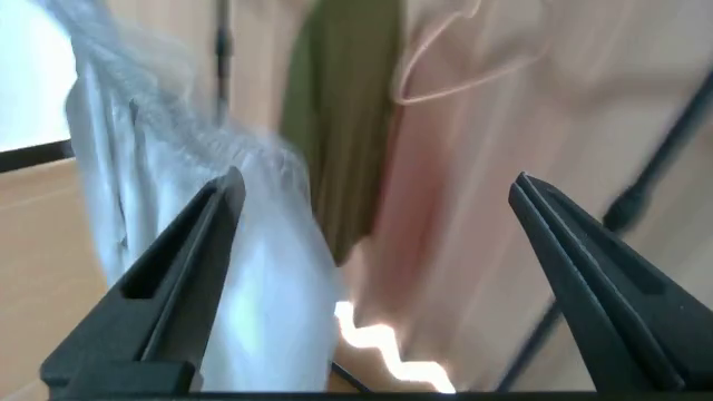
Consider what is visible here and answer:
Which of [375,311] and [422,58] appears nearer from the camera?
[422,58]

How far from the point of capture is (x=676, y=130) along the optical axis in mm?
535

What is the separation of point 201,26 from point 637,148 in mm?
1004

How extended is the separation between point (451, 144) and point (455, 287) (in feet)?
1.17

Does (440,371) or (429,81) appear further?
(440,371)

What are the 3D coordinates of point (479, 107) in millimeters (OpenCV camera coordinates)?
(231, -172, 672)

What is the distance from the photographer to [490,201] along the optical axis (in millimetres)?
733

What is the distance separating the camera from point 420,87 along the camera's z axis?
712mm

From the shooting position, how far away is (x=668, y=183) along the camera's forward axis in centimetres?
57.4

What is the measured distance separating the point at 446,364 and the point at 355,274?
352mm

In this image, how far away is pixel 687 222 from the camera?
0.58m

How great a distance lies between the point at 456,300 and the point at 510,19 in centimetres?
61.5

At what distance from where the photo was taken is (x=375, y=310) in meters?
1.06

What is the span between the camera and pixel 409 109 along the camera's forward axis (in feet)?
2.44

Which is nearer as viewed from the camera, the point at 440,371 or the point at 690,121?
the point at 690,121

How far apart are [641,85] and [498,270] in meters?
0.42

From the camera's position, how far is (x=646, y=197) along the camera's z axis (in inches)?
23.24

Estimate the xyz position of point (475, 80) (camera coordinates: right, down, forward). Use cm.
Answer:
(21.7, -21.7, 65.4)

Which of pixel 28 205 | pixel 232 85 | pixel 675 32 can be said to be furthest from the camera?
pixel 28 205

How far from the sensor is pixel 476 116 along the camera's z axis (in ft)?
2.24

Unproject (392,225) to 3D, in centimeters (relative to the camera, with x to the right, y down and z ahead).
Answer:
(9.2, 6.3, 89.4)

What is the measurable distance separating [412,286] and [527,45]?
61.4cm

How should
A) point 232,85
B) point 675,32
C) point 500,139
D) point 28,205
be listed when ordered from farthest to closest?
point 28,205 > point 232,85 > point 500,139 > point 675,32
